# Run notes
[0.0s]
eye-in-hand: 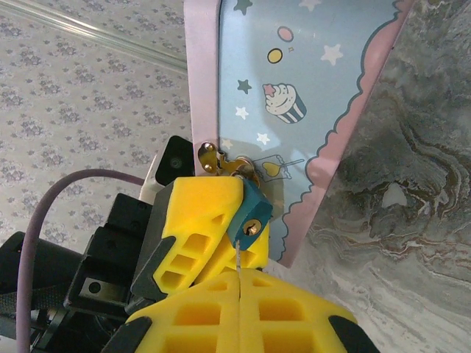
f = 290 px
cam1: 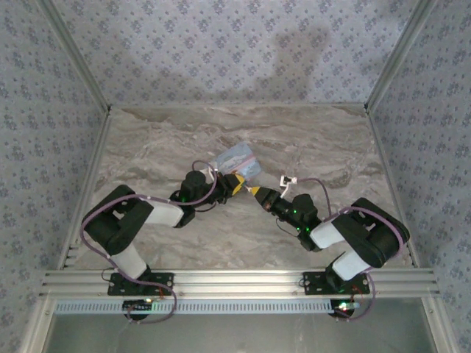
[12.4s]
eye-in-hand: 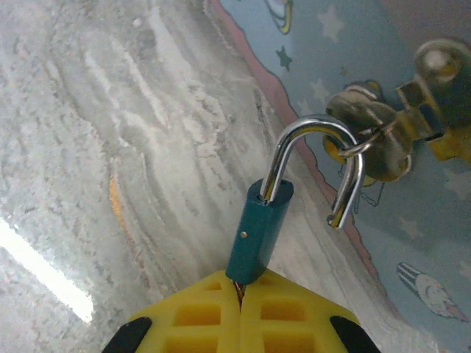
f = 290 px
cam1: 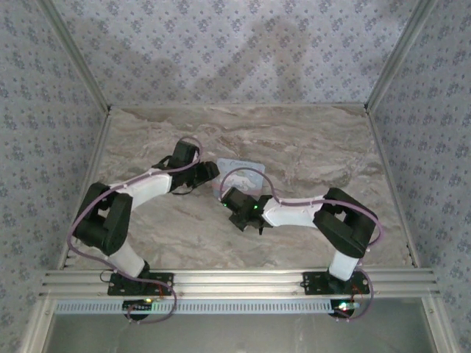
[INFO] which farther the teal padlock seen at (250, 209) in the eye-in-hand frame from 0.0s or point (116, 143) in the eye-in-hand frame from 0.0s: point (116, 143) in the eye-in-hand frame from 0.0s
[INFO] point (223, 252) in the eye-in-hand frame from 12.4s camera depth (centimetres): 9.8
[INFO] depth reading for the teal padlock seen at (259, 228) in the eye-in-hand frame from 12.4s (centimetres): 7.4
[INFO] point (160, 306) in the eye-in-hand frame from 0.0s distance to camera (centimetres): 6.9
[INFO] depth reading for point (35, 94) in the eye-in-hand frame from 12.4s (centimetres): 8.7
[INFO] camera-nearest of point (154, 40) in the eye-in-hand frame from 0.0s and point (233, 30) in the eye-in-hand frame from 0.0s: point (233, 30) in the eye-in-hand frame from 0.0s
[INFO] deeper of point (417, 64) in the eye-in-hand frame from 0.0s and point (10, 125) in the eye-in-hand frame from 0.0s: point (10, 125) in the eye-in-hand frame from 0.0s
